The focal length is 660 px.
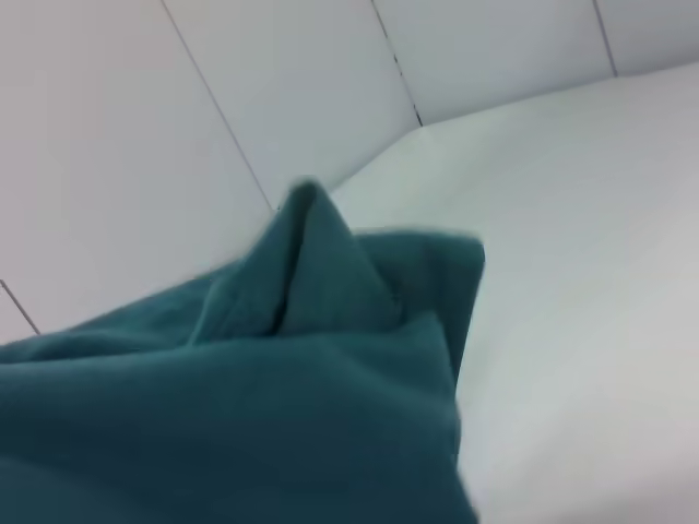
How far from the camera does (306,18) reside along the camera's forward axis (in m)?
1.080

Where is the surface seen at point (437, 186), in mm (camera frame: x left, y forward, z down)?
(-109, 882, -106)

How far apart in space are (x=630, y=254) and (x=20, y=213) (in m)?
0.656

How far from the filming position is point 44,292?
792mm

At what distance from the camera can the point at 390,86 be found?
3.989ft

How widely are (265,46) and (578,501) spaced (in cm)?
86.7

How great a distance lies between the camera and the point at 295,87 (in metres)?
1.065

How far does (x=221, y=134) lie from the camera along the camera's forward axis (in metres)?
0.966

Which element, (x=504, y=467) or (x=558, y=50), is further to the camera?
(x=558, y=50)

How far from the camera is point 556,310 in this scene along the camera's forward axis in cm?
49.4

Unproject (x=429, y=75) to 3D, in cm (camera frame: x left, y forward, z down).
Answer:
(-13.2, 118.9, -34.0)

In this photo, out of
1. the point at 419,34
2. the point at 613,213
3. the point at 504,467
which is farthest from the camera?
the point at 419,34

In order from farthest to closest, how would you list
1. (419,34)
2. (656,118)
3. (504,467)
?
(419,34), (656,118), (504,467)

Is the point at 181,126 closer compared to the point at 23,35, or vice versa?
the point at 23,35

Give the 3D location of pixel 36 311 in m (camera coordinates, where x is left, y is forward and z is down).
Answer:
(0.376, 0.786, 0.055)

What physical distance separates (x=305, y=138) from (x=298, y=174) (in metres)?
0.062

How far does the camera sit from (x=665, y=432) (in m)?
0.346

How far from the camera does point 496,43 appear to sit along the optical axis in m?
1.066

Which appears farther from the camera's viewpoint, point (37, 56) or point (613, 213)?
point (37, 56)

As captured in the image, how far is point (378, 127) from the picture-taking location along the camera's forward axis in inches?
47.00

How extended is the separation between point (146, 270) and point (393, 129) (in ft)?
1.807

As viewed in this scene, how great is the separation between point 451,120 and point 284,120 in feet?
1.022

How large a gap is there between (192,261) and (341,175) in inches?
12.71
